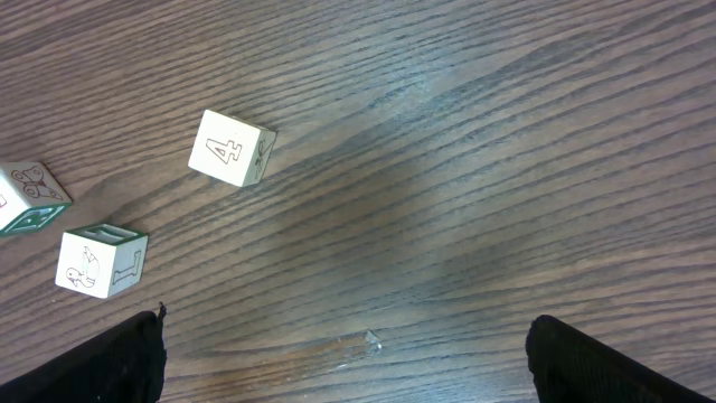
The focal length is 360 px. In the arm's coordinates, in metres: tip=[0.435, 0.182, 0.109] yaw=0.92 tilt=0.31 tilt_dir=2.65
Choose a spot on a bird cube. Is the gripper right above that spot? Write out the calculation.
Bird cube: at (103, 250)
Going straight down, the gripper lands at: (365, 237)
Gap right in the image ≈ -0.138 m
Gap up in the image ≈ -0.003 m
Image right, in the arm's axes = (cos(yaw), sin(yaw)) = (cos(0.92), sin(0.92)) = (0.606, 0.796)
Image up, in the arm's axes = (-sin(yaw), cos(yaw)) = (-0.796, 0.606)
Move = gap right × image right + gap up × image up = -0.138 × (0.606, 0.796) + (-0.003) × (-0.796, 0.606) = (-0.081, -0.112) m
Target = tip + move = (0.435, 0.182) + (-0.081, -0.112) = (0.354, 0.070) m
Length of the move = √((-0.081)² + (-0.112)²) = 0.138 m
Lined up (within 0.02 m)? 0.138 ≥ 0.02, so no
